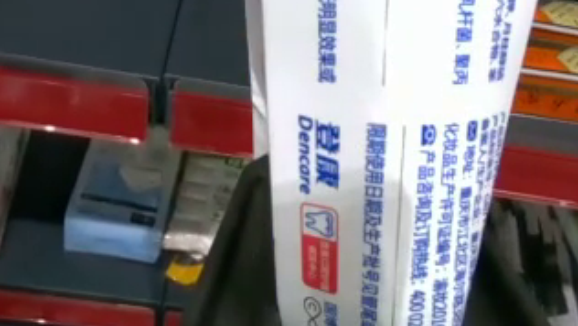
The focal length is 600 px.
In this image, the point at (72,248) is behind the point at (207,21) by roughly 0.32 metres.
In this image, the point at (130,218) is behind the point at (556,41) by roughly 0.33 metres.
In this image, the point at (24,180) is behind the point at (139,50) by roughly 0.38 metres.
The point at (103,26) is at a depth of 0.42 metres.
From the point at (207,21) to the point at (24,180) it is 0.48 metres.
